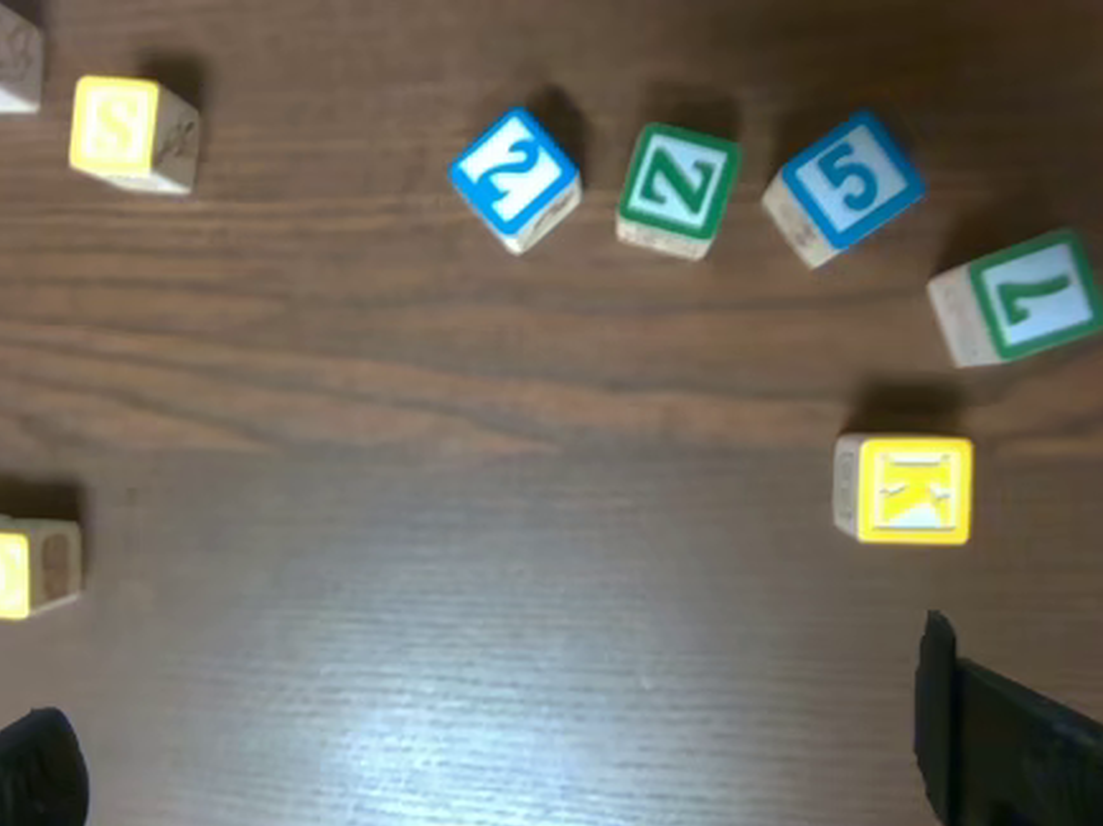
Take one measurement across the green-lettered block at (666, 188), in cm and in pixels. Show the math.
True span ≈ 2.9 cm
Opposite edges: (628, 178), (724, 204)
Apparent span = √((724 - 628)² + (204 - 178)²) = 99 px
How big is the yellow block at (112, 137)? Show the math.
True span ≈ 3.1 cm
Opposite edges: (109, 173), (119, 79)
Apparent span = √((119 - 109)² + (173 - 79)²) = 95 px
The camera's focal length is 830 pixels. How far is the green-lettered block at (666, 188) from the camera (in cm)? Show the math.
Distance from the camera = focal length × true span / apparent span = 830 × 2.9 / 99 = 24.3 cm
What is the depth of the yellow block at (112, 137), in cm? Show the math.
Distance from the camera = focal length × true span / apparent span = 830 × 3.1 / 95 = 27.1 cm
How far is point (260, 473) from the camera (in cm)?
30.3
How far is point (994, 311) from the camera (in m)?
0.230
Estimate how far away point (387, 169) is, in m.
0.288
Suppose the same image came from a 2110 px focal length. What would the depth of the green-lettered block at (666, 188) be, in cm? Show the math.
Distance from the camera = focal length × true span / apparent span = 2110 × 2.9 / 99 = 61.8 cm
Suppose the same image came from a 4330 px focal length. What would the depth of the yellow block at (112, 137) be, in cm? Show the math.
Distance from the camera = focal length × true span / apparent span = 4330 × 3.1 / 95 = 141.3 cm
